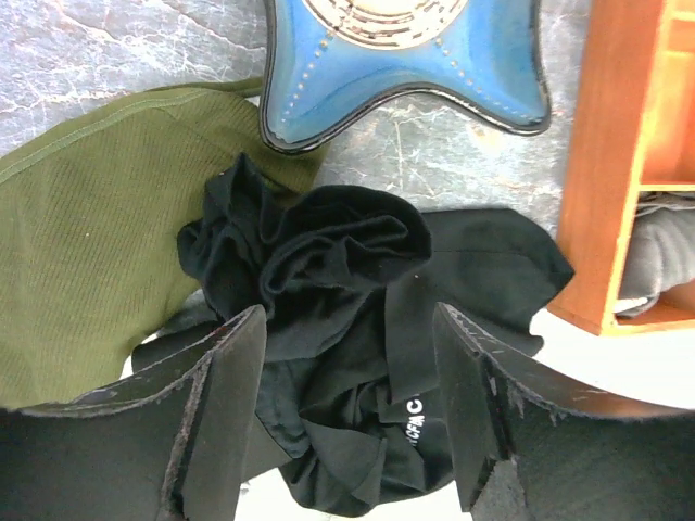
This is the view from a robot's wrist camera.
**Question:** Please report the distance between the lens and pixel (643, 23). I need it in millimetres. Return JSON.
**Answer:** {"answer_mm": 216}

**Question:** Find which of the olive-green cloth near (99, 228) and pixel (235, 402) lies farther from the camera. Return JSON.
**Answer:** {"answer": "olive-green cloth near (99, 228)"}

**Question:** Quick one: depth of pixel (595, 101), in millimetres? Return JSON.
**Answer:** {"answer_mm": 245}

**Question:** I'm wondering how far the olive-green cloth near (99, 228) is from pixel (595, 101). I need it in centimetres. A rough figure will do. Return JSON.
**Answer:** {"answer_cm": 27}

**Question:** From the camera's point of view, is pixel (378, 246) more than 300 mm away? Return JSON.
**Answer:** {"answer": false}

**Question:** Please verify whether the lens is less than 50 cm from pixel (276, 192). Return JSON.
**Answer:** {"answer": true}

